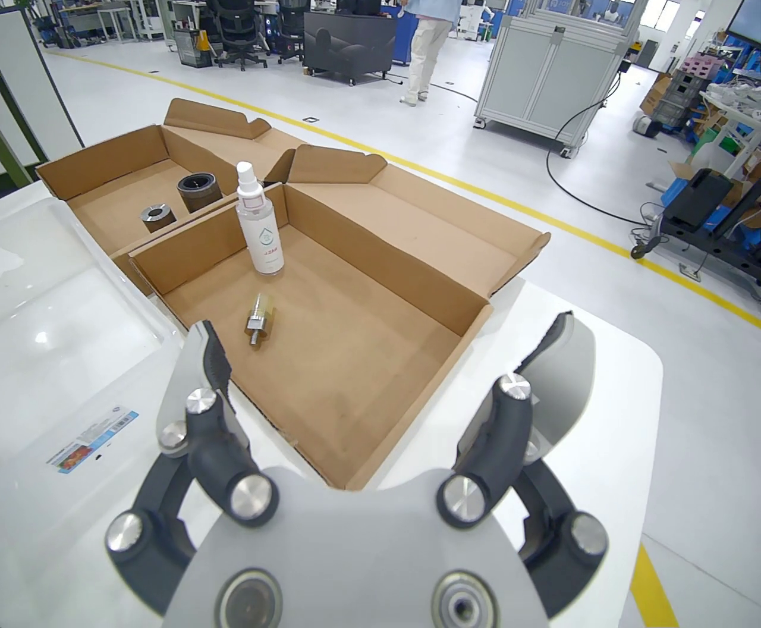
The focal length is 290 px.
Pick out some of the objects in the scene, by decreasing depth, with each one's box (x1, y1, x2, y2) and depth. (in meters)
brown cardboard box: [640, 73, 671, 115]; 3.697 m
black office chair: [278, 0, 310, 64]; 3.540 m
black office chair: [210, 0, 267, 71]; 3.396 m
gray metal cabinet: [474, 0, 646, 156]; 2.159 m
blue plastic crate: [661, 178, 688, 207]; 1.942 m
brown cardboard box: [37, 99, 302, 294]; 0.491 m
black metal cylinder: [177, 172, 222, 213]; 0.375 m
brown cardboard box: [130, 146, 549, 489]; 0.369 m
black metal cylinder: [141, 203, 176, 233]; 0.365 m
white spray bottle: [237, 162, 284, 275]; 0.310 m

